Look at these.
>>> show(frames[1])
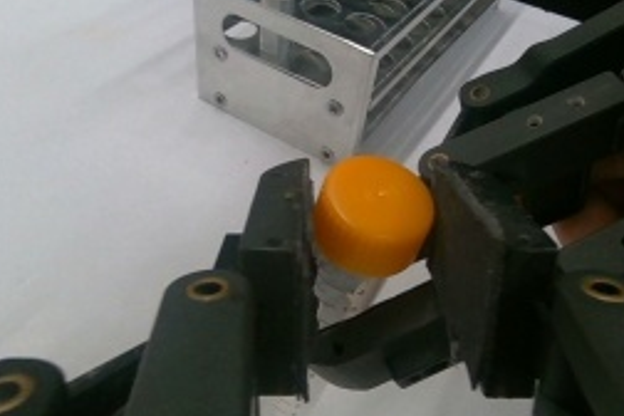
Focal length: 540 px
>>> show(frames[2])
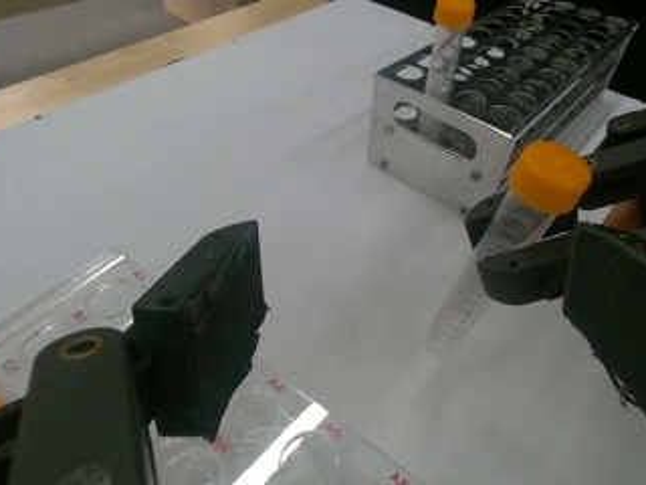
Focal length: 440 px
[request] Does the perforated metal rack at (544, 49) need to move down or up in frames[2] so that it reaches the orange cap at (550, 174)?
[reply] down
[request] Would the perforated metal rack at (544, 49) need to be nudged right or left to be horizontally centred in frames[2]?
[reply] left
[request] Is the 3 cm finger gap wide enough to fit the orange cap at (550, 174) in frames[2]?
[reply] yes
